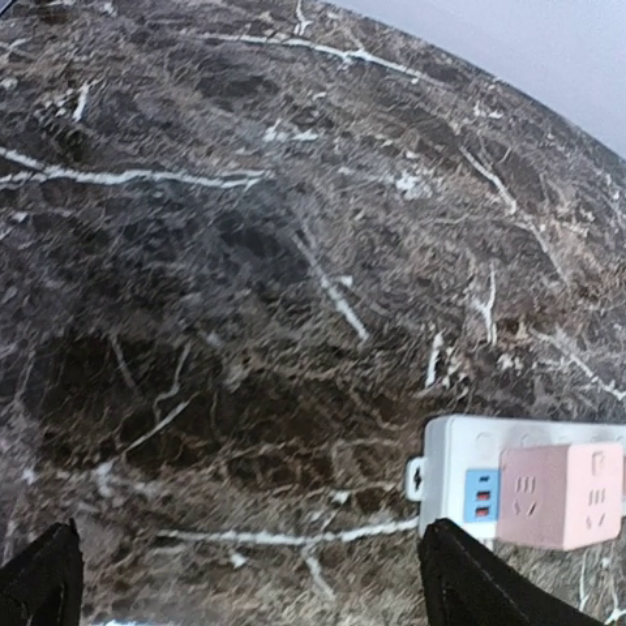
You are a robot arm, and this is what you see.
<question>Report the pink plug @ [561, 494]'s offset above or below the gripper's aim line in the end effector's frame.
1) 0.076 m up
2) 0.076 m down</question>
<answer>2) 0.076 m down</answer>
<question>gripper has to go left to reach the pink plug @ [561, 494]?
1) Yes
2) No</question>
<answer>2) No</answer>
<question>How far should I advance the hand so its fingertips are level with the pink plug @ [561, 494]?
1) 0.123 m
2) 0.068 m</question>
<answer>2) 0.068 m</answer>
